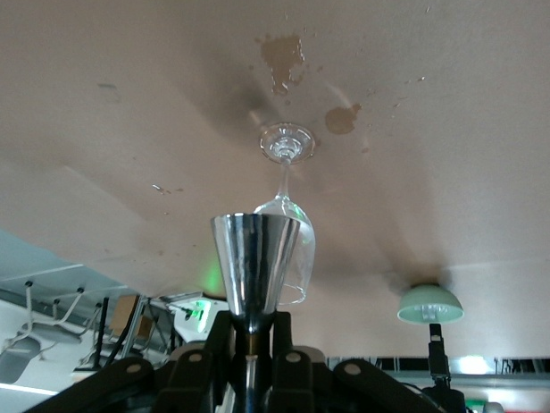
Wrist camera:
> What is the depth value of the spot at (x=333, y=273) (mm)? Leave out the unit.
740
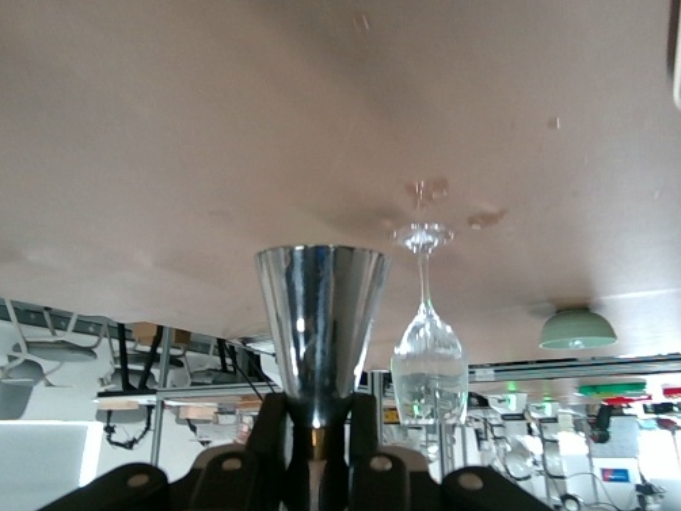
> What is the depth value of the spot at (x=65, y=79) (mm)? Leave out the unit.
316
